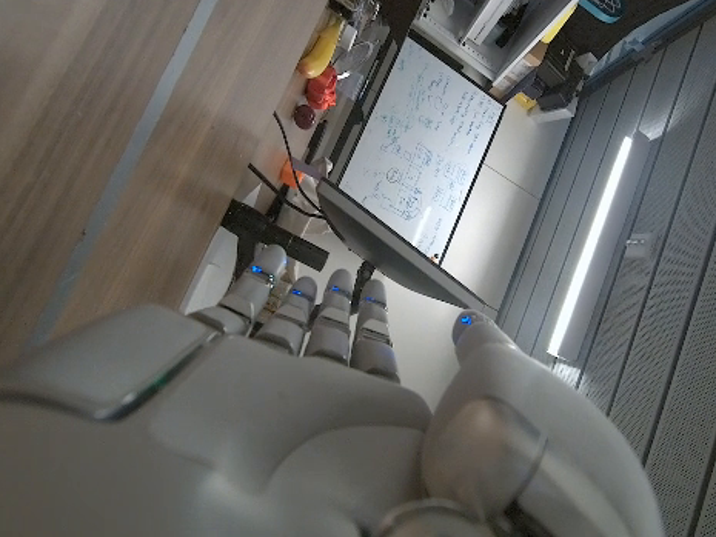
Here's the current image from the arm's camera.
[INFO] range offset pixel x=556, y=282 behind pixel x=127, y=90: 177 centimetres.
[INFO] pixel x=242, y=162 vs the tabletop at x=33, y=128 nearer: The tabletop at x=33, y=128.
[INFO] pixel x=268, y=231 camera range: 55 centimetres.
[INFO] pixel x=28, y=130 depth: 17 centimetres.
[INFO] distance camera to pixel x=184, y=50: 25 centimetres.
[INFO] depth to pixel x=444, y=153: 209 centimetres.
[INFO] point-to-point distance the tabletop at x=33, y=128–pixel x=127, y=90: 6 centimetres.
[INFO] pixel x=28, y=130–pixel x=242, y=162 distance: 32 centimetres.
